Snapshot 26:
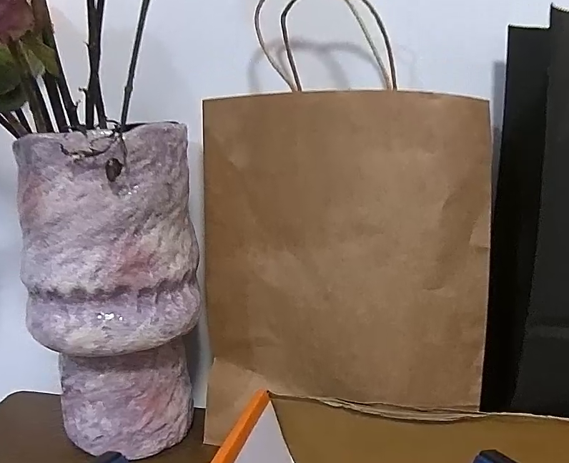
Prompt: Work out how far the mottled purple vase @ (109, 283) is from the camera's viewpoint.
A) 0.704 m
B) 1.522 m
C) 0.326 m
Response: C)

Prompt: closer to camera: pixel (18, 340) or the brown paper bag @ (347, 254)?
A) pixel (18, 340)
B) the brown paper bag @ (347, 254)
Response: B)

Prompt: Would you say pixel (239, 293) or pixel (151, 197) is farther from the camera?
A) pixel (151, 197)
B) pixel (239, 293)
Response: B)

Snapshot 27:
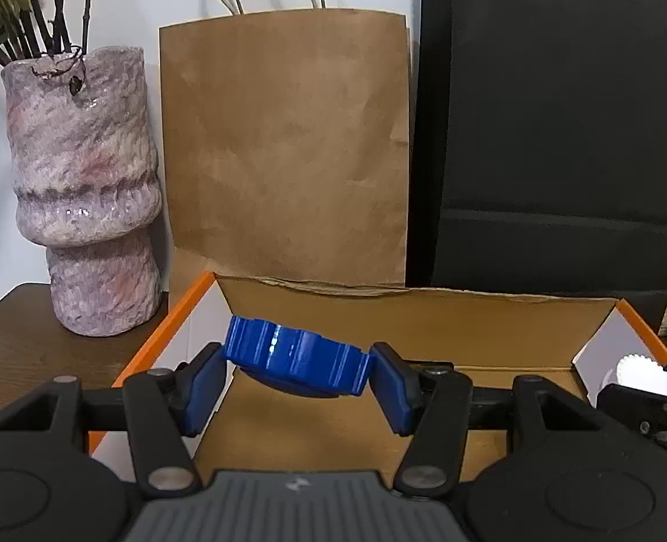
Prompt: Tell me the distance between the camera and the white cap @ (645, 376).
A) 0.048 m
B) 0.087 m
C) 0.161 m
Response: C)

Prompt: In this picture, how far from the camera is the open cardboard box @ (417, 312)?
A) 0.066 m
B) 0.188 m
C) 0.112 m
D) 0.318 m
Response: D)

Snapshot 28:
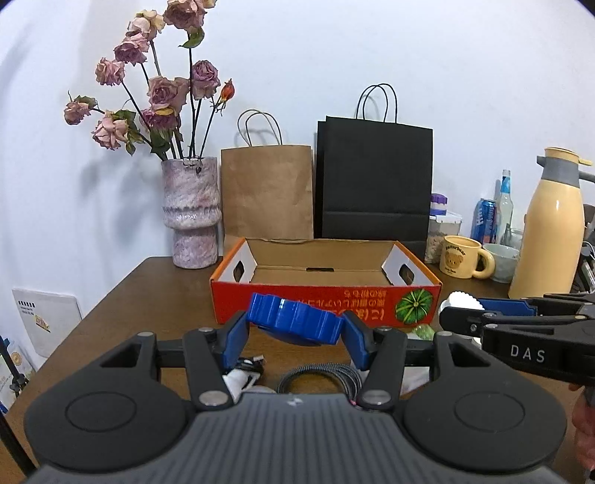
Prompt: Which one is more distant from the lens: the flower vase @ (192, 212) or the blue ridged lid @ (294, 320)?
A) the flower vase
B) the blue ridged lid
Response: A)

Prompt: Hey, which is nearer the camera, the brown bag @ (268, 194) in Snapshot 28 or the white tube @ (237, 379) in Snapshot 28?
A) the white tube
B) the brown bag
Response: A)

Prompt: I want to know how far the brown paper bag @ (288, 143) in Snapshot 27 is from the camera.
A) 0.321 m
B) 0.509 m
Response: A)

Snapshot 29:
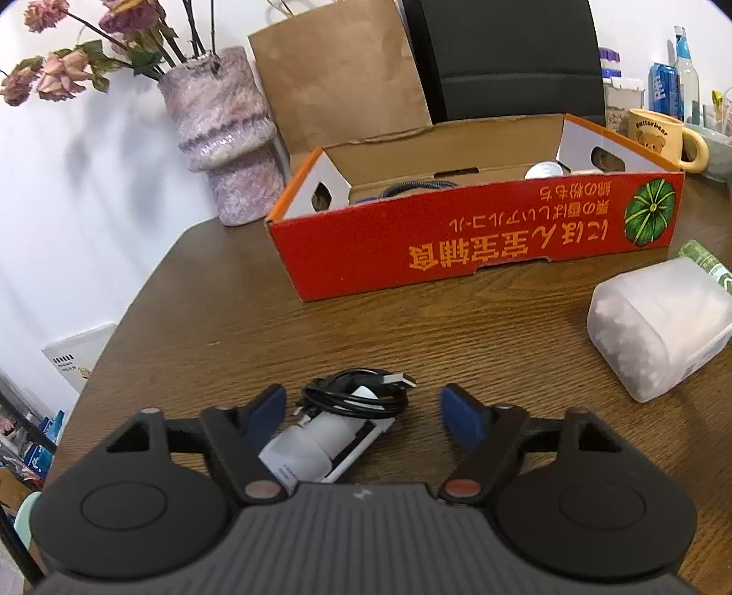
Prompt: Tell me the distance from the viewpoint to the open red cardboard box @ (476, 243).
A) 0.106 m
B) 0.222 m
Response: B)

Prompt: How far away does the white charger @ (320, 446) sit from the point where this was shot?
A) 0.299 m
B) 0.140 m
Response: B)

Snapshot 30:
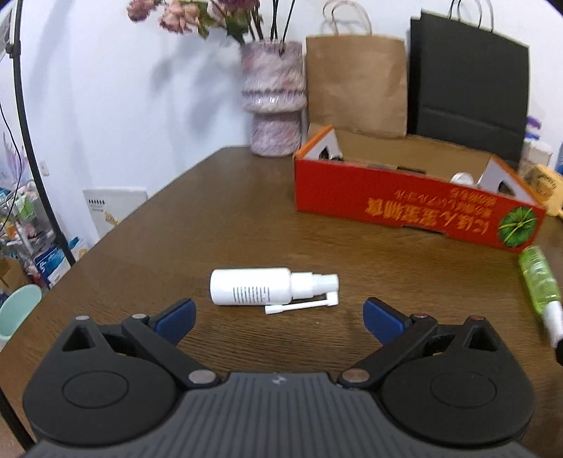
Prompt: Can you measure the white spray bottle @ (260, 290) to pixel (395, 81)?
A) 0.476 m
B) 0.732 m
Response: A)

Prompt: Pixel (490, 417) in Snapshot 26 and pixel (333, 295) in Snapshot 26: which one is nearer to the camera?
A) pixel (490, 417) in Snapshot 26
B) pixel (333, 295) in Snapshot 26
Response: A)

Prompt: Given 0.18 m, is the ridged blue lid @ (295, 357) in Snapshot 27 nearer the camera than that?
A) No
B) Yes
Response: B)

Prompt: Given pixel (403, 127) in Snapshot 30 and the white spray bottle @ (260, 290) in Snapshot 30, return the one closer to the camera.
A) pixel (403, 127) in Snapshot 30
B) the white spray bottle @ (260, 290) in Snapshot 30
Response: B)

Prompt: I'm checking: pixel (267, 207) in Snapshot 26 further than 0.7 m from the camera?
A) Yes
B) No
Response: B)

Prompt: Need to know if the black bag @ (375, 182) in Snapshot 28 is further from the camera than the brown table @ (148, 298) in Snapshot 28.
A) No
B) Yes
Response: B)

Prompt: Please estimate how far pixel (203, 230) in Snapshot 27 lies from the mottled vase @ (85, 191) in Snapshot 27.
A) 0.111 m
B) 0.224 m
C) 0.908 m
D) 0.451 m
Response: A)

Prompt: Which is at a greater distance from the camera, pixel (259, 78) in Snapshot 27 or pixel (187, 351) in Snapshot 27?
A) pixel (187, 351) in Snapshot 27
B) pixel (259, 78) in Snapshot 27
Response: B)

